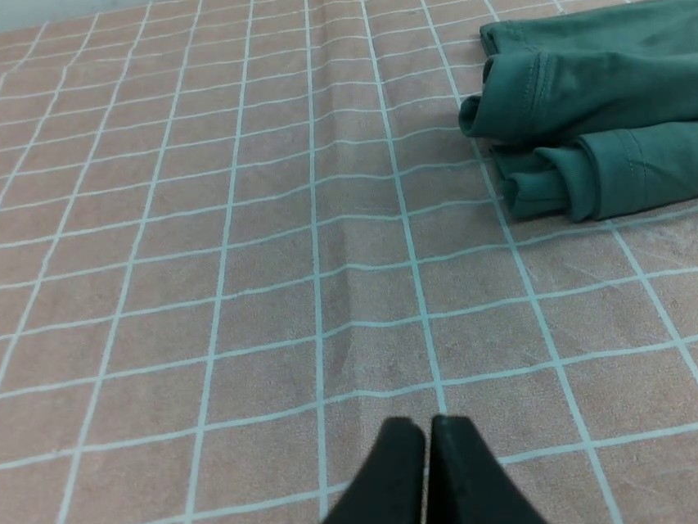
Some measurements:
### Report the depth value at the spot at 673,126. Answer in centimetres. Just the number.
33.9

### The spot at 15,435 is how far from the camera? Answer in centimetres. Just the number.
31.6

### From where this photo was taken, how far away is the spot at 362,70? Answer in centimetres. Just the number.
52.7

### does the spot at 418,265 sit closer to the lens than the spot at 283,471 does
True or false?
False.

